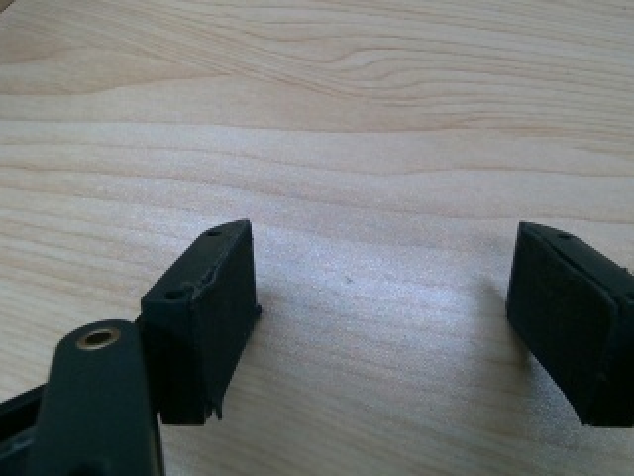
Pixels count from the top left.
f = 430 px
Seen from the camera, of pixel (x=633, y=451) and pixel (x=234, y=88) the further one is pixel (x=234, y=88).
Weighing pixel (x=421, y=225) against pixel (x=242, y=90) for camera distance, the nearer is pixel (x=421, y=225).
Pixel (x=553, y=197) is at a depth of 12 cm.
